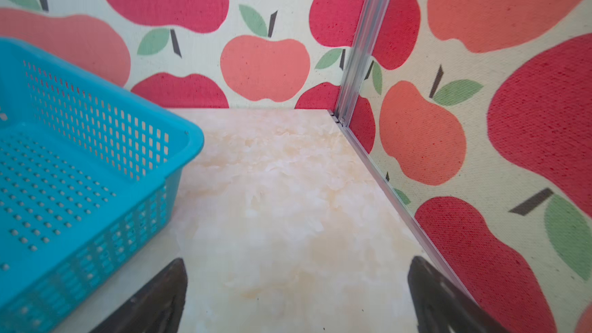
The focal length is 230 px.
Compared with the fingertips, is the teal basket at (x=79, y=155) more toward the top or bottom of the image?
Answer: The teal basket at (x=79, y=155) is nearer the top of the image than the fingertips.
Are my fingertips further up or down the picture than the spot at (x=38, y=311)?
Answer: In the picture, the fingertips appear further up.
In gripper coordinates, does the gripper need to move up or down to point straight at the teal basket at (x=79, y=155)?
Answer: Move down.
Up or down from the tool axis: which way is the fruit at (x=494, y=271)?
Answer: Move down.
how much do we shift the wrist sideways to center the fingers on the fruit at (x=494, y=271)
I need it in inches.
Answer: From here, 9.4 inches right.
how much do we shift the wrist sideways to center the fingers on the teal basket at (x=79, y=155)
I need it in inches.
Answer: From here, 11.1 inches left.
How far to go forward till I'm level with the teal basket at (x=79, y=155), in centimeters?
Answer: Around 19.9 centimeters to go.
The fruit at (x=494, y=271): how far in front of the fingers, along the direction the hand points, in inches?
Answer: About 4.5 inches, forward only.
